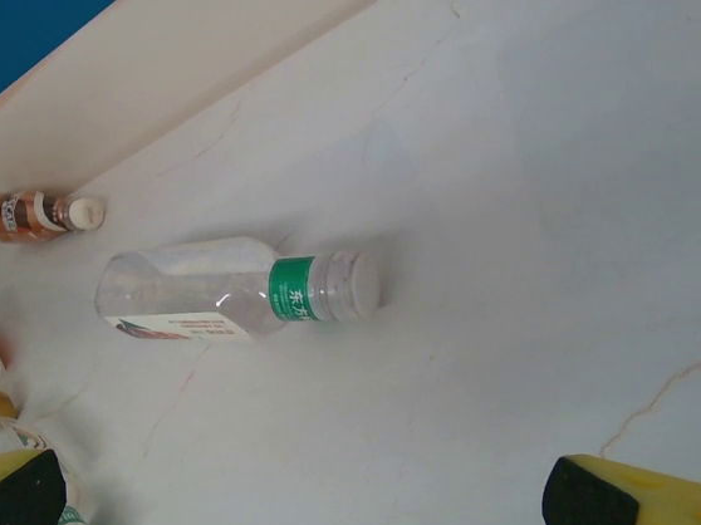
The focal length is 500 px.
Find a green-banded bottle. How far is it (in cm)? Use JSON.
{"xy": [238, 295], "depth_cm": 30.8}
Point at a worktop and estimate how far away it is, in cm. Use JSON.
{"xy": [500, 189], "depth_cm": 30.1}
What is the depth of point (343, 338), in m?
0.313
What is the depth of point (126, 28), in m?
0.453
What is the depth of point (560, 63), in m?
0.317
